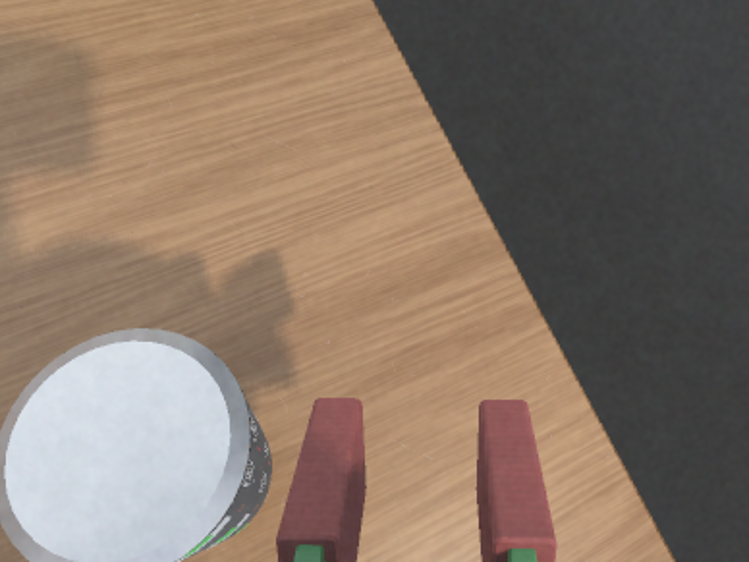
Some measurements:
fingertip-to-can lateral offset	left by 6.3 centimetres
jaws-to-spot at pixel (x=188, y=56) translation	left by 13.0 centimetres, up by 4.0 centimetres, forward by 24.4 centimetres
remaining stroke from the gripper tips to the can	0.9 centimetres
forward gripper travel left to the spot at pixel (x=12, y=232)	15.9 centimetres
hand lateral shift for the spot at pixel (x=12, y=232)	left by 18.7 centimetres
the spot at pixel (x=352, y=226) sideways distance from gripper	left by 3.8 centimetres
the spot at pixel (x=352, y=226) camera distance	31.2 centimetres
